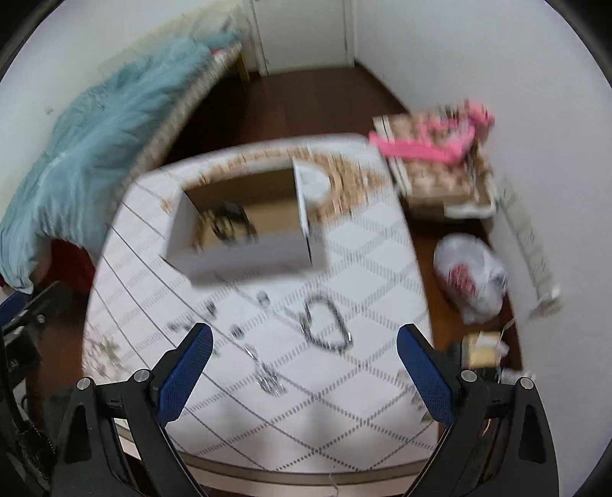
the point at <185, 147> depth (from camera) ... 1.26 m
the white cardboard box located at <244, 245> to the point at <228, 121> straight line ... 1.52 m
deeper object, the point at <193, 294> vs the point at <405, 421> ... The point at <193, 294>
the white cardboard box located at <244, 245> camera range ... 0.25 m
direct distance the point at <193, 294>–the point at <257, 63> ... 2.36 m
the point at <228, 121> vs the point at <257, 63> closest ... The point at <228, 121>
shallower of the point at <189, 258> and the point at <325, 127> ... The point at <189, 258>
